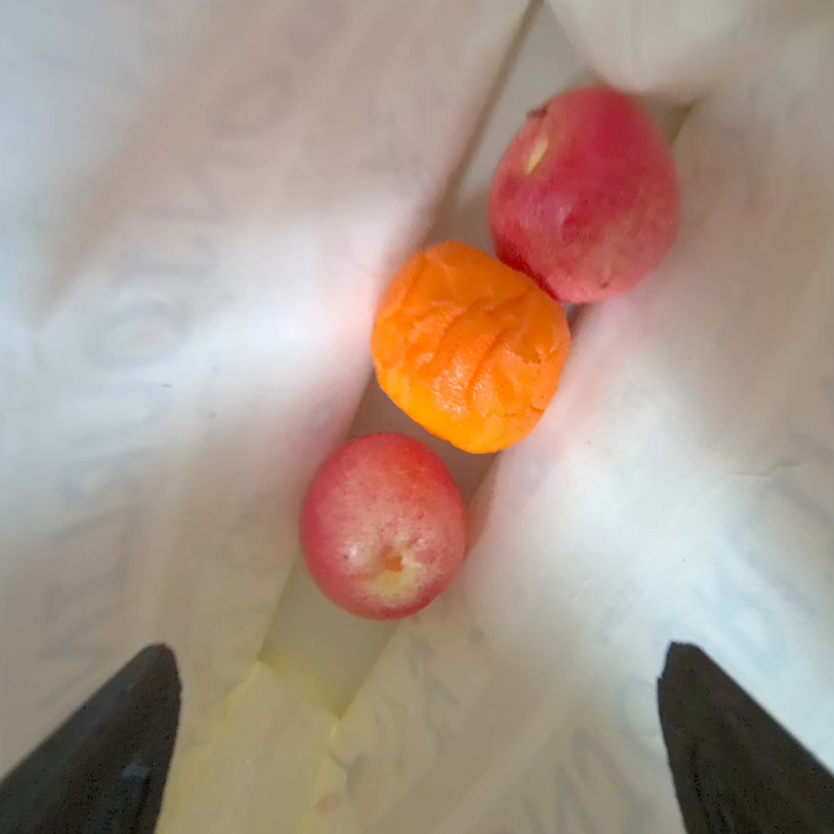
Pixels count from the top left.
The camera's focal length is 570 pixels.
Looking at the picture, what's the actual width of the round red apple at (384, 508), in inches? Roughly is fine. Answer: 2 in
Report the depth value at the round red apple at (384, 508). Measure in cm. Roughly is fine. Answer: 19 cm
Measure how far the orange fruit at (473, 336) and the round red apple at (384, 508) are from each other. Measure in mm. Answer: 64 mm
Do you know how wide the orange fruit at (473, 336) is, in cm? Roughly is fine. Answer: 6 cm
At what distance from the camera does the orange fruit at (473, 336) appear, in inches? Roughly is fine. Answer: 7 in
